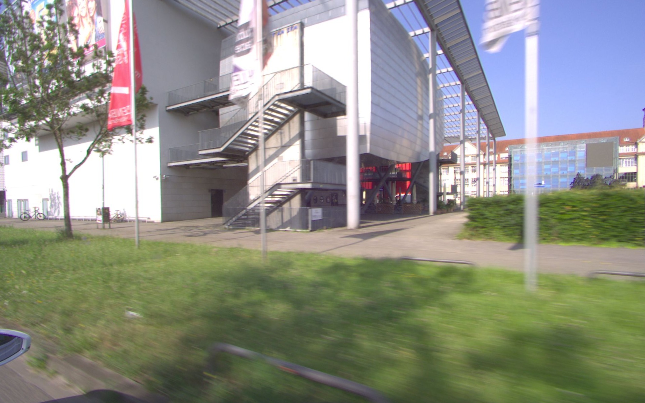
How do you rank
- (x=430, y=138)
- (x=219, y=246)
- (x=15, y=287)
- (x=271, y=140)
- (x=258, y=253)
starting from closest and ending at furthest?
1. (x=15, y=287)
2. (x=258, y=253)
3. (x=219, y=246)
4. (x=271, y=140)
5. (x=430, y=138)

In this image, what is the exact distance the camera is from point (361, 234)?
13.6m

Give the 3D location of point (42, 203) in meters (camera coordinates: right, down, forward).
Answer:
(-30.53, -0.41, 35.90)

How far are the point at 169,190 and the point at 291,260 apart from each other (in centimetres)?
2052

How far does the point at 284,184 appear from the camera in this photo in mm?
15831

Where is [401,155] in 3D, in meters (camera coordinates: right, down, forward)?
(5.88, -3.73, 24.53)

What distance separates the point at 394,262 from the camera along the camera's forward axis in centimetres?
685

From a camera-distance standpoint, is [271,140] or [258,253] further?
[271,140]

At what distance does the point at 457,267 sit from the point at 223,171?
2582 cm

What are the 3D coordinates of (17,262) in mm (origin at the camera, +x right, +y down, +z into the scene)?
(-6646, 1155, 7190)

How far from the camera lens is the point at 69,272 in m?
6.34

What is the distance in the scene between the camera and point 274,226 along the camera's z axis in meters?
18.7

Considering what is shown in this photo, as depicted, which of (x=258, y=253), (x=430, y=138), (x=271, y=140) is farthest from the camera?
(x=430, y=138)

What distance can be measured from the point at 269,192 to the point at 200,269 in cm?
1002

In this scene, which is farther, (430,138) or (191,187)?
(430,138)

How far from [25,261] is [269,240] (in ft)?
22.8

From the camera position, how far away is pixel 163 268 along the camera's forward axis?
6648 mm

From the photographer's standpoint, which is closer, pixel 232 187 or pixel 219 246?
pixel 219 246

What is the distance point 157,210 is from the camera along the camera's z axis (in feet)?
80.6

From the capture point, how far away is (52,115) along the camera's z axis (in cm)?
1069

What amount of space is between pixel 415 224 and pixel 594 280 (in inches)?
512

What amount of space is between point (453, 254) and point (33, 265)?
9.81m

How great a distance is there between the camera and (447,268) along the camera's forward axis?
620 centimetres
